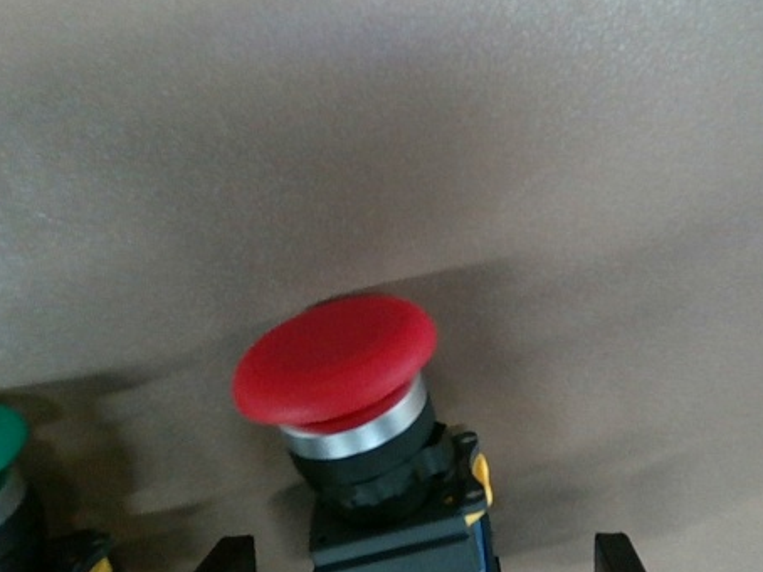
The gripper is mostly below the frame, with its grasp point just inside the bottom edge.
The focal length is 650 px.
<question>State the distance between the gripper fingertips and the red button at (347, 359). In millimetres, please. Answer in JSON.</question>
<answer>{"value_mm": 67}</answer>
